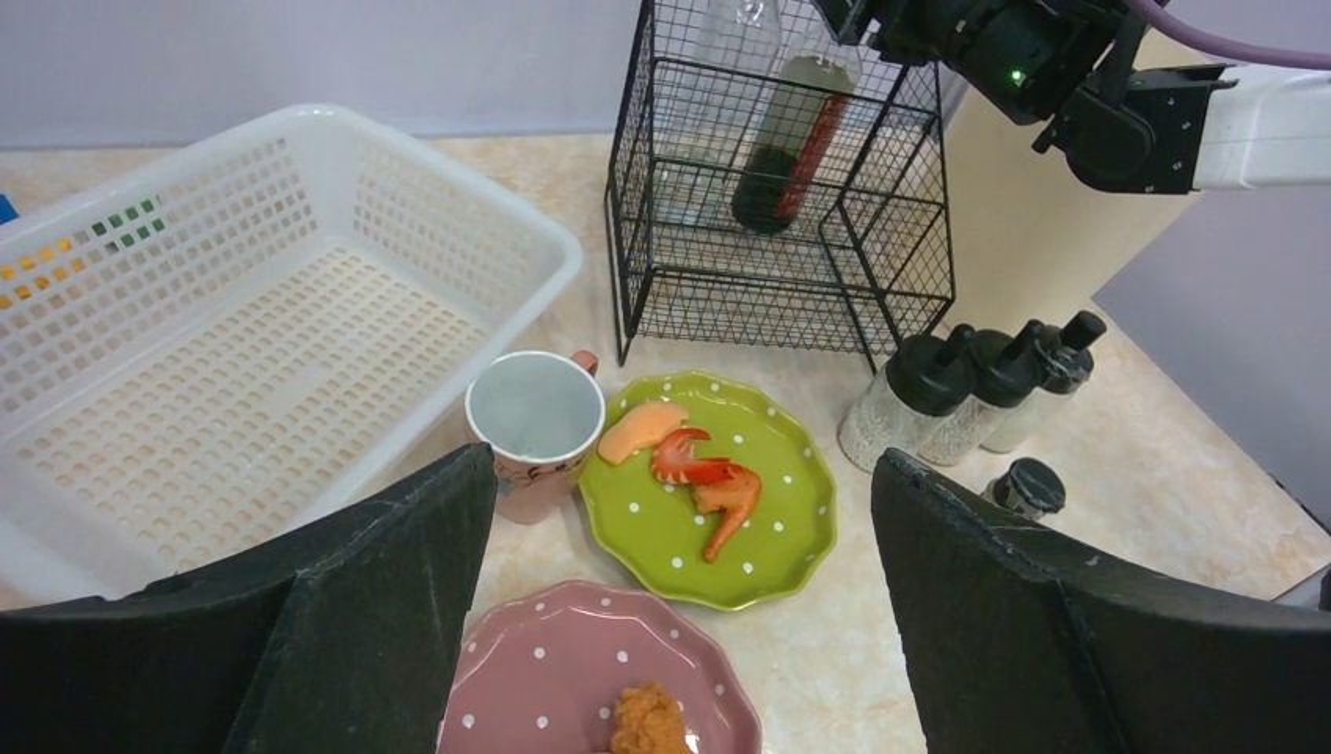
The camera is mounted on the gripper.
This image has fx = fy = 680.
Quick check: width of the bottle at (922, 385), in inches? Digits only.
2.2
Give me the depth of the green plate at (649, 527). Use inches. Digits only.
18.6
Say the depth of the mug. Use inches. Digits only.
17.4
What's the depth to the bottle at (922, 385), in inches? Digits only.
19.2
